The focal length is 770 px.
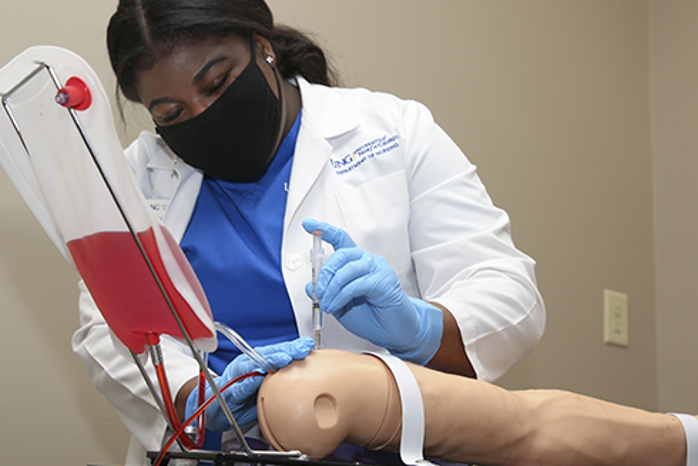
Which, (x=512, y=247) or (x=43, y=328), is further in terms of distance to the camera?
(x=43, y=328)

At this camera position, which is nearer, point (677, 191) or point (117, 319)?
point (117, 319)

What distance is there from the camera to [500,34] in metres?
2.17

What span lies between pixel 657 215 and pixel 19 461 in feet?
6.41

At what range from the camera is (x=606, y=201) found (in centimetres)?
232

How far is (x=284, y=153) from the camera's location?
4.32 ft

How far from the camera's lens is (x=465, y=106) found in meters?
2.06

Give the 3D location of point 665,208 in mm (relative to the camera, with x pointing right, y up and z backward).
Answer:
(1013, 77, -2419)

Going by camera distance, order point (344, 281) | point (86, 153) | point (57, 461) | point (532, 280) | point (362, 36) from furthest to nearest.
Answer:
1. point (362, 36)
2. point (57, 461)
3. point (532, 280)
4. point (344, 281)
5. point (86, 153)

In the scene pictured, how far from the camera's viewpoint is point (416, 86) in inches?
78.1

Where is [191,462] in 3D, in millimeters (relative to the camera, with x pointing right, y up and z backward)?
(-152, -222, -747)

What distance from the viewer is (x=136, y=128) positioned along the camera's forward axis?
167cm

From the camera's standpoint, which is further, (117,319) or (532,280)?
(532,280)

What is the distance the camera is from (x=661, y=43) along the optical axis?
2503mm

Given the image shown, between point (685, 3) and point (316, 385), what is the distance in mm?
2176

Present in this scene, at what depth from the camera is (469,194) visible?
127cm

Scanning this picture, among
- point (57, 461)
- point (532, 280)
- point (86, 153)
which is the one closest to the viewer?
point (86, 153)

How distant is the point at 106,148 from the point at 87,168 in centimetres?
3

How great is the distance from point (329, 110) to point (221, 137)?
25 centimetres

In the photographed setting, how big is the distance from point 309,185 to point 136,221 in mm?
560

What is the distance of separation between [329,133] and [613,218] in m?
1.32

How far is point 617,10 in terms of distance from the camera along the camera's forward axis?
2462 millimetres

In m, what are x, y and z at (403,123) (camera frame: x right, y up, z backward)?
(0.10, 0.19, -1.35)
